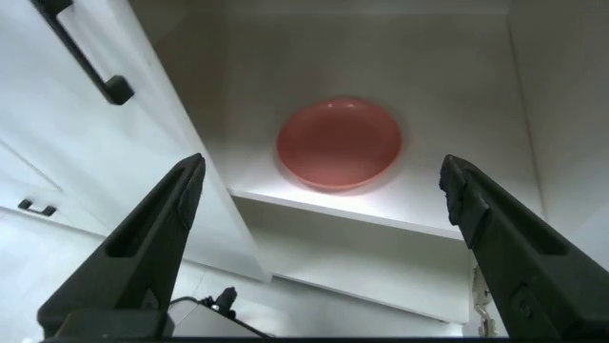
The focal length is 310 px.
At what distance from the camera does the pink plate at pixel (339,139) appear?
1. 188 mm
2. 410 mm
2. 410 mm
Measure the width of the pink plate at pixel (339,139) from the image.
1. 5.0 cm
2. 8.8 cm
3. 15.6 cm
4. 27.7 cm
3. 15.6 cm
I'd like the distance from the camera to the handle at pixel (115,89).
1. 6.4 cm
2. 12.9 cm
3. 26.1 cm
3. 26.1 cm
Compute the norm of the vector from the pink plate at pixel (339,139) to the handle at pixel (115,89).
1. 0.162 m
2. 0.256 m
2. 0.256 m
